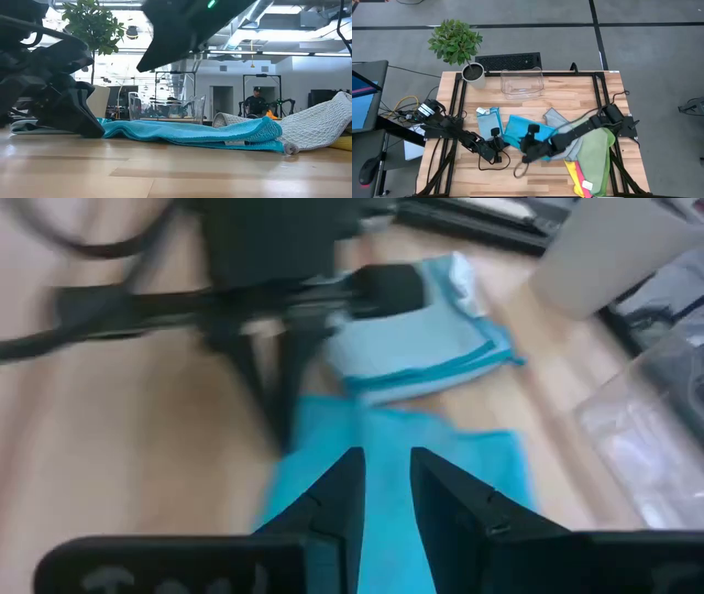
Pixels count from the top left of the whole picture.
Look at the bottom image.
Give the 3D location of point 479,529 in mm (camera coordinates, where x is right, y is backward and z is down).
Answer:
(21, -59, 22)

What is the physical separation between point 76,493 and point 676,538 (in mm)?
212

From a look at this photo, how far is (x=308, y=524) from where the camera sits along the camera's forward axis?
0.06m

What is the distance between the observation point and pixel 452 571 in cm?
7.1

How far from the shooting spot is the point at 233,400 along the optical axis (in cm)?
22.3

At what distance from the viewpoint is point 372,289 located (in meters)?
0.20

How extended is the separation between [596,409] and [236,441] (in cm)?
34.8

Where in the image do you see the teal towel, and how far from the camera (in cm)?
[385, 434], 24.8 cm

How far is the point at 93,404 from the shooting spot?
0.19m

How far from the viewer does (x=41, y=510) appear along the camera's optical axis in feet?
0.52

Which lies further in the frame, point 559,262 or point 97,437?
point 559,262

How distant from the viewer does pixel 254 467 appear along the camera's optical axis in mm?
204

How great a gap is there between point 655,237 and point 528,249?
0.554ft

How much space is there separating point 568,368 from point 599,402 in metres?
0.04

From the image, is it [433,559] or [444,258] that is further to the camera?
[444,258]

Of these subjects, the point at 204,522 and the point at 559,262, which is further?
the point at 559,262

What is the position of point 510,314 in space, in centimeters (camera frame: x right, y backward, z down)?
(18.0, -40.8, -9.5)

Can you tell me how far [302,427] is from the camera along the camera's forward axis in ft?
0.75
